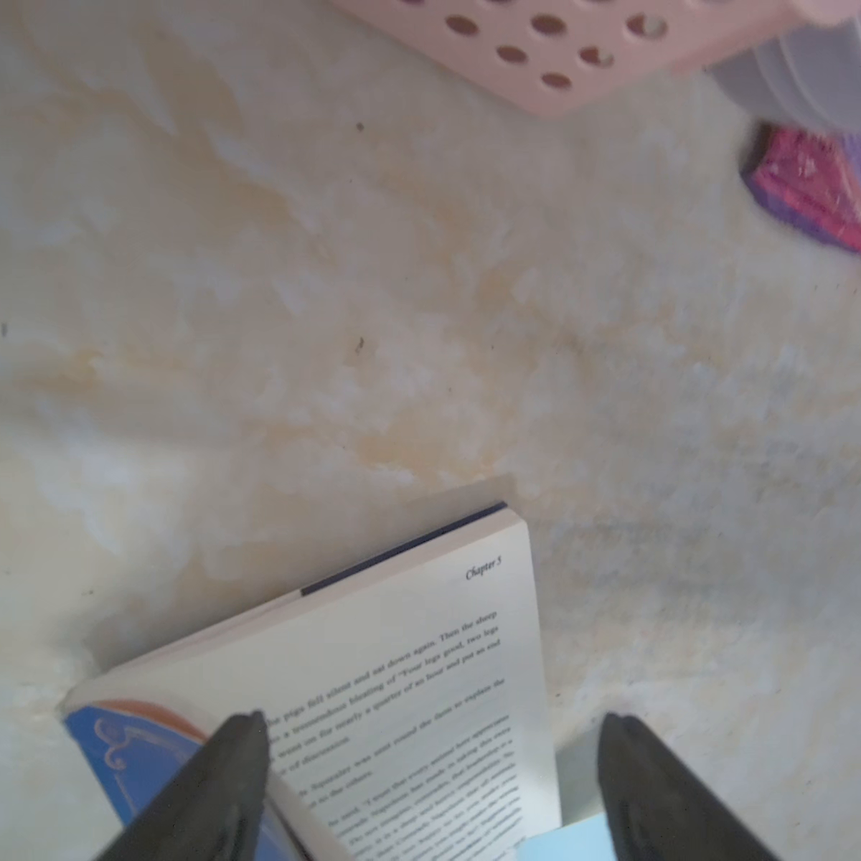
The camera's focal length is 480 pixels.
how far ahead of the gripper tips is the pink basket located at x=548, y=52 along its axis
3.3 inches

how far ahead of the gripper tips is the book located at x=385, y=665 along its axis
2.4 inches

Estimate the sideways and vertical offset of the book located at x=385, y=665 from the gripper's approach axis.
Left by 0.3 inches, then down by 2.4 inches

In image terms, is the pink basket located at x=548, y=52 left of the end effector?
No

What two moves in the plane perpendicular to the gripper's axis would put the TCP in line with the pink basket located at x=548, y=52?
Right by 1.4 inches, then up by 4.5 inches

